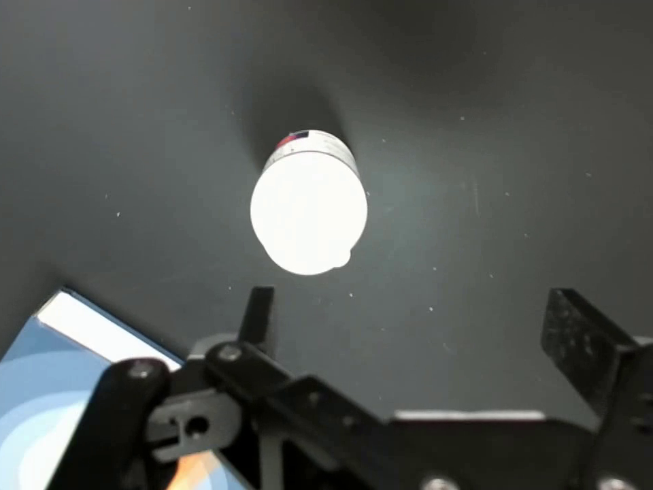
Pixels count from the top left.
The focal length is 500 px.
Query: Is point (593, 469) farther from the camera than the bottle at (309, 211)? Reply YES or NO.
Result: NO
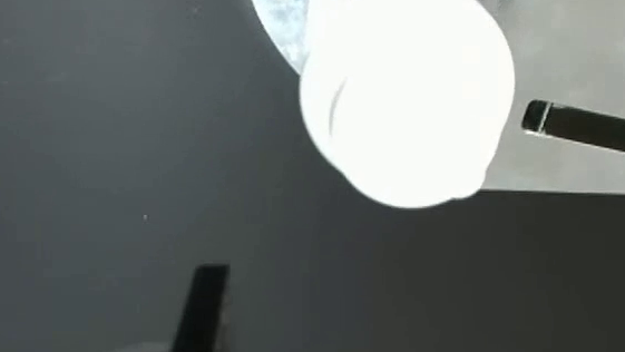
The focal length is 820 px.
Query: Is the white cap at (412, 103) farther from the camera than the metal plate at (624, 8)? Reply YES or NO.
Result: NO
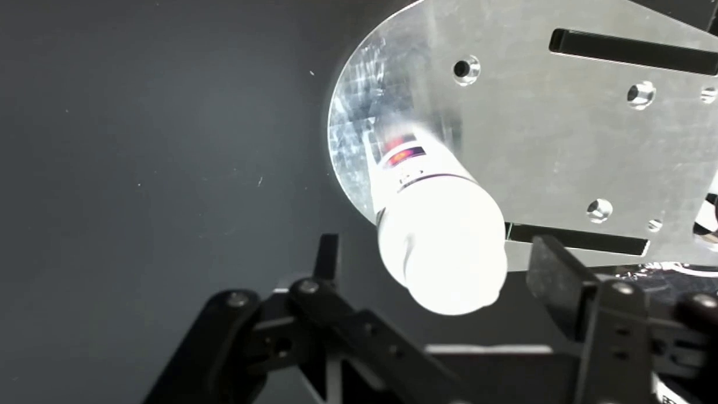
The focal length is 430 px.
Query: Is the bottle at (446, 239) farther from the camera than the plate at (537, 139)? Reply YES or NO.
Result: NO
